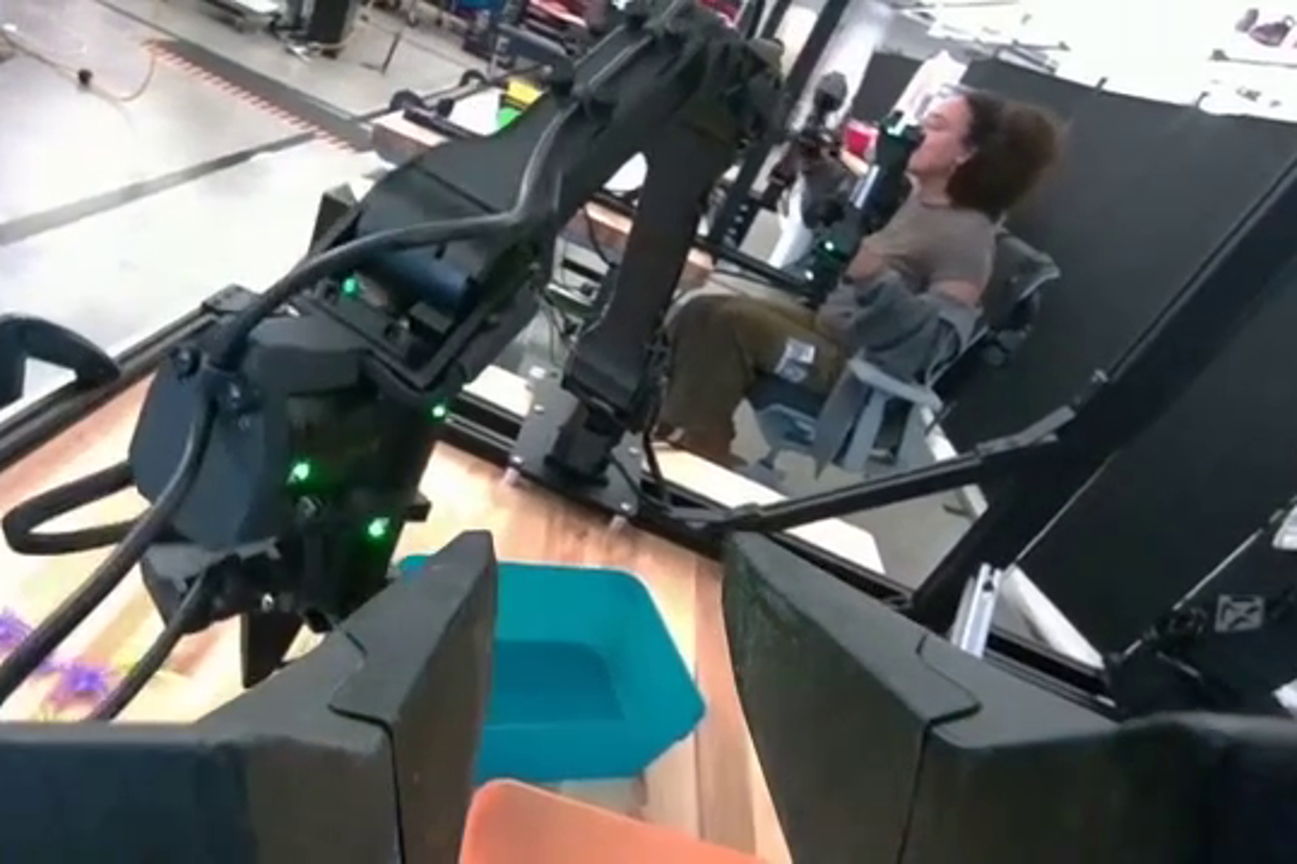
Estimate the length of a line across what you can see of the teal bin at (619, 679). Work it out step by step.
Actual size ≈ 13.7 cm
Edges: (588, 778), (602, 569)
Size in the image = √((602 − 588)² + (778 − 569)²) = 209 px
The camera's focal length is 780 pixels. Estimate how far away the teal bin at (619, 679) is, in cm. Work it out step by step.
Depth = focal length × actual size ÷ size in the image = 780 × 13.7 ÷ 209 = 51.1 cm
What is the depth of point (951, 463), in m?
0.669
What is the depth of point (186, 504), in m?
0.264
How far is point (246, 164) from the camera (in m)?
3.610
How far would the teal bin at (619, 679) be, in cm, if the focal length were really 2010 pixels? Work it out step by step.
Depth = focal length × actual size ÷ size in the image = 2010 × 13.7 ÷ 209 = 131.8 cm
